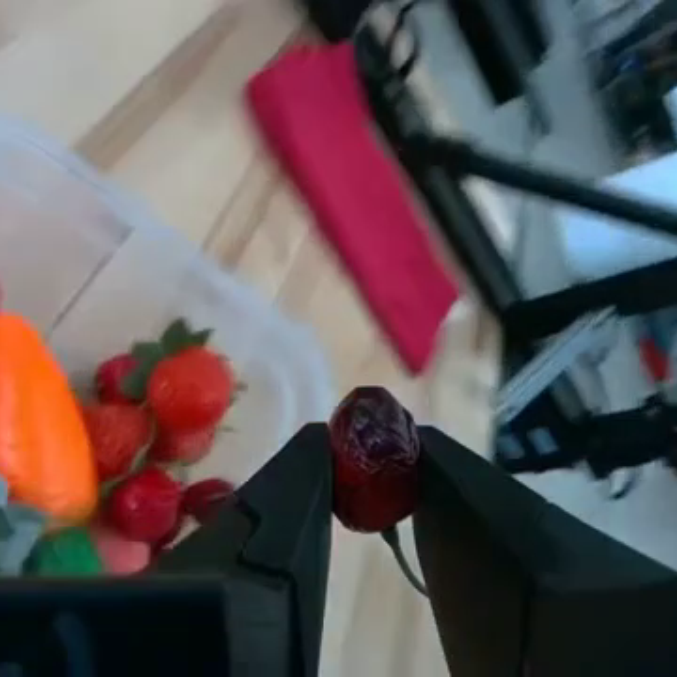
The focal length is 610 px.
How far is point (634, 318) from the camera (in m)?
0.576
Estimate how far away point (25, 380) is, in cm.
19.3
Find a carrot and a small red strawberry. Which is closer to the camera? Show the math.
Carrot: at (21, 433), depth ≈ 18.5 cm
Small red strawberry: at (117, 422), depth ≈ 22.1 cm
Comparison: 18.5 < 22.1
Closer to the camera: carrot
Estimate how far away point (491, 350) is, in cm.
61.3
